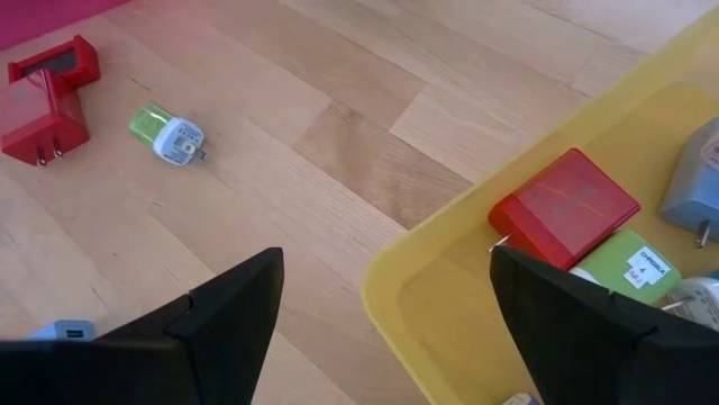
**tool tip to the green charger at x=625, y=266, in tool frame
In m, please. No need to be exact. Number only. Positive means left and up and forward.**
[-0.11, -0.03, 0.05]

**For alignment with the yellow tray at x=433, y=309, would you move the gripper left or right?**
right

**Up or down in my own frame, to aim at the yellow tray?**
down

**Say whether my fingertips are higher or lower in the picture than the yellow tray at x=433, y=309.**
higher

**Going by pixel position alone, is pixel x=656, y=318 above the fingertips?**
no

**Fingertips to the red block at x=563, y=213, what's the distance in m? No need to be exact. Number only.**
0.12

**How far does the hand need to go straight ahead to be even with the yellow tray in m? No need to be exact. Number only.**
0.07

